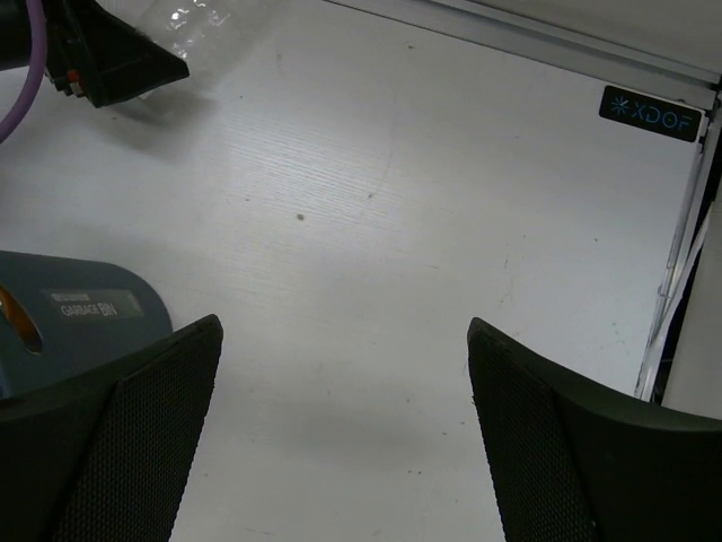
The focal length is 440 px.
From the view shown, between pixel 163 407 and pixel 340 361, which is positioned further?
pixel 340 361

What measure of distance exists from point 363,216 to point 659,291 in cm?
32.9

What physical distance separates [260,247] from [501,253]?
0.249 meters

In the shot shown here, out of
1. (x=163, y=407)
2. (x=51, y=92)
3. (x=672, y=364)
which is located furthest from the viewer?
(x=672, y=364)

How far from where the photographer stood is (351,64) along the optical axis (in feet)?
1.464

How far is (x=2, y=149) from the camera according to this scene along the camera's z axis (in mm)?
430

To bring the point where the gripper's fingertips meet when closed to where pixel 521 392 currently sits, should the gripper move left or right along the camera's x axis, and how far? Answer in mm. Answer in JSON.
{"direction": "right", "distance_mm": 41}

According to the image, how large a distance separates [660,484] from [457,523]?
1.569 feet

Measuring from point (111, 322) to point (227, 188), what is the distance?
0.181 meters

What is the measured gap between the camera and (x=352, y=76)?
0.446m

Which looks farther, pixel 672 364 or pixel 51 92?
pixel 672 364

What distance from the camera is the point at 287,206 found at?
1.465ft

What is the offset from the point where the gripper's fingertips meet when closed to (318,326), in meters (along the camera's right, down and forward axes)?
(-0.037, 0.034, 0.302)

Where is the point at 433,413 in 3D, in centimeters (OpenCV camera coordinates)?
(7.6, 14.2, 46.1)

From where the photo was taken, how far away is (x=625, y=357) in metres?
0.471

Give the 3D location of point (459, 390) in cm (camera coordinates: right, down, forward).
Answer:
(10.3, 11.7, 46.2)

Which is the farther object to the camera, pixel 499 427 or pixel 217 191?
pixel 217 191

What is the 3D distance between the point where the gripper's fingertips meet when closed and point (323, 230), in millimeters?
308

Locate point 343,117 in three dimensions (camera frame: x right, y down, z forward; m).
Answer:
(-0.018, -0.162, 0.447)

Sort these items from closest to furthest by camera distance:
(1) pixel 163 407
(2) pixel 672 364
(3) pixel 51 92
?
1. (1) pixel 163 407
2. (3) pixel 51 92
3. (2) pixel 672 364

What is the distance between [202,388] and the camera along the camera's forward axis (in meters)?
0.133

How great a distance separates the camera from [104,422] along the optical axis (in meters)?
0.083

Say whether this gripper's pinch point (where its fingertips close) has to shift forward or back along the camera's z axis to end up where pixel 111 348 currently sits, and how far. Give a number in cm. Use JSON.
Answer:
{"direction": "forward", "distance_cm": 15.5}

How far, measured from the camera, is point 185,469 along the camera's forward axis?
122 millimetres

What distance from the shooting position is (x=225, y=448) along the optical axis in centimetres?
45.1

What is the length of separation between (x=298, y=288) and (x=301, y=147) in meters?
0.142

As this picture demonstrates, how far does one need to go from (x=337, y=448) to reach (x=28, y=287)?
12.42 inches
